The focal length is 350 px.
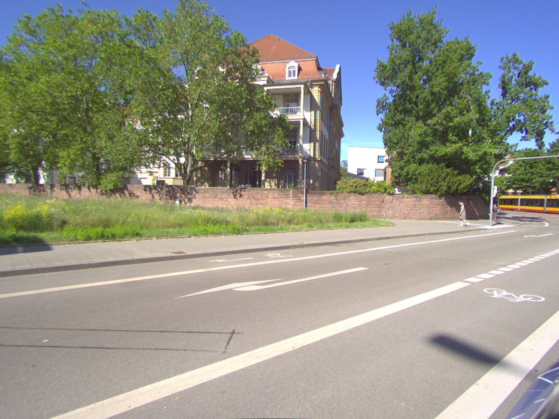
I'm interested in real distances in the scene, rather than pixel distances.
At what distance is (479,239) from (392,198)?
48.7ft

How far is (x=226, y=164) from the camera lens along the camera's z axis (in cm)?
4246

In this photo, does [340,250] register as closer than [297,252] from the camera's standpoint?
No

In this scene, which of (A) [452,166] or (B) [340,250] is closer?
(B) [340,250]

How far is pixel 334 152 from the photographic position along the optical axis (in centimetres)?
5497

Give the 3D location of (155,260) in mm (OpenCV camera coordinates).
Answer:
(-3215, 1265, 8918)

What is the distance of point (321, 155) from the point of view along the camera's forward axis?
45.2 meters

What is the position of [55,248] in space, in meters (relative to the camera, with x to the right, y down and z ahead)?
(-6.10, 1.01, 9.30)

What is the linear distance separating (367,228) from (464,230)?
751 centimetres

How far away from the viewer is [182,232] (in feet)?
42.3

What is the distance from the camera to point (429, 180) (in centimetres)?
3291

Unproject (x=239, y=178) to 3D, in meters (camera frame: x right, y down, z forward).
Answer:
(-5.16, -3.79, 44.04)

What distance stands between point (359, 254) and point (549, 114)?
93.5ft

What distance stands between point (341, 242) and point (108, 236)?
8.55 metres

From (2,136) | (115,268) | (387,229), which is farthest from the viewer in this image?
(2,136)

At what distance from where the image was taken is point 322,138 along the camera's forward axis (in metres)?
45.9

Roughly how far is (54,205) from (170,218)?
16.6 feet

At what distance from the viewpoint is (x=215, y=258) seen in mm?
9521

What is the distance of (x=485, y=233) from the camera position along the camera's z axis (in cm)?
1991

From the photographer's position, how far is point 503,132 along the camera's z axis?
3298 centimetres

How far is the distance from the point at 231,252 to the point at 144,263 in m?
2.75

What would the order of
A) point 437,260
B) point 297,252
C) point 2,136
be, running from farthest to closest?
1. point 2,136
2. point 297,252
3. point 437,260

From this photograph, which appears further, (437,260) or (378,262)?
(437,260)
